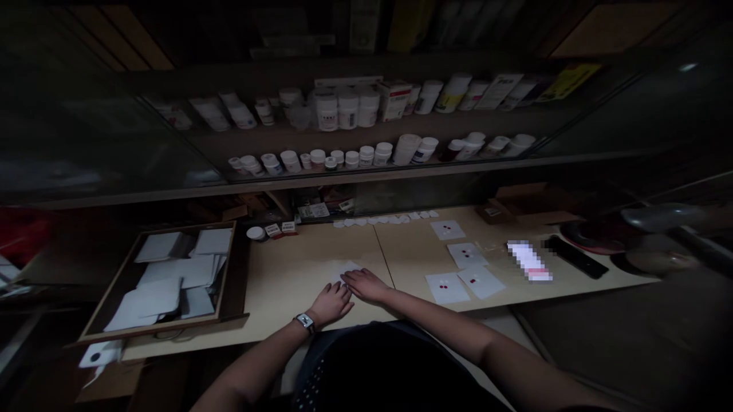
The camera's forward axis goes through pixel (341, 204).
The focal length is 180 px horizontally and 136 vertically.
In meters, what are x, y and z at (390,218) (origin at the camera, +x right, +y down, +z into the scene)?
(0.189, 0.072, 0.698)

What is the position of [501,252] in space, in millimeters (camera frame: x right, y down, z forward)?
(546, 216, 617)

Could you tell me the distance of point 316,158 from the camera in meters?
0.409

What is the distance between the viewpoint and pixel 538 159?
450 mm

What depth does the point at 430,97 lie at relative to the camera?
372 millimetres

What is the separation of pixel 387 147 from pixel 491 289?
636mm

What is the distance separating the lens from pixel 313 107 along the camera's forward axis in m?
0.328

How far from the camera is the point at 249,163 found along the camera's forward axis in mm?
408

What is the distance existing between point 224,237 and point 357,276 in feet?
1.470

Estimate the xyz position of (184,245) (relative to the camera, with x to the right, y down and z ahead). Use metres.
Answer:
(-0.518, 0.182, 0.600)

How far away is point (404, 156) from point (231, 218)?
2.195 ft

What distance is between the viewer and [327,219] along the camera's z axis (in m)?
0.690

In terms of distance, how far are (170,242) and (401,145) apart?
2.483ft

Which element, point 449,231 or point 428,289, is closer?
point 428,289

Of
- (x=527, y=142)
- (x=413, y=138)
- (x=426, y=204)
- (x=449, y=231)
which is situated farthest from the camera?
(x=426, y=204)

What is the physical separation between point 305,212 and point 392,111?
0.492 m

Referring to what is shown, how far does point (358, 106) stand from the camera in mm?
329

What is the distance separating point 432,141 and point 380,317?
100.6cm

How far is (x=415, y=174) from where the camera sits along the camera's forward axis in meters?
0.449

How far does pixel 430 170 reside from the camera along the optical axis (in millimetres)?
449

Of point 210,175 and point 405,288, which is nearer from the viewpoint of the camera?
point 210,175

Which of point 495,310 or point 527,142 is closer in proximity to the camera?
point 527,142

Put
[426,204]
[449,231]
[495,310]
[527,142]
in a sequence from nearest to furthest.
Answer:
[527,142], [449,231], [426,204], [495,310]
